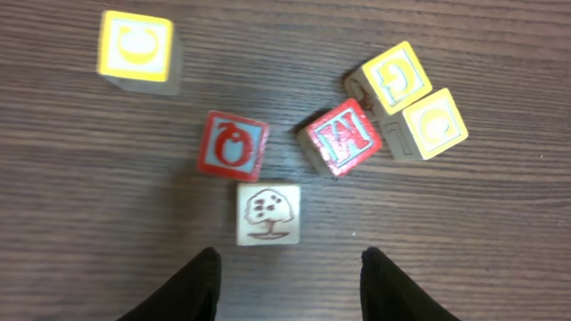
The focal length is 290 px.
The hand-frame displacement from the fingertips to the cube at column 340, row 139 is 3 cm to the right, 2 cm up and 6 cm forward.
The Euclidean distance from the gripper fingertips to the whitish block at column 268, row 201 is 5 cm.
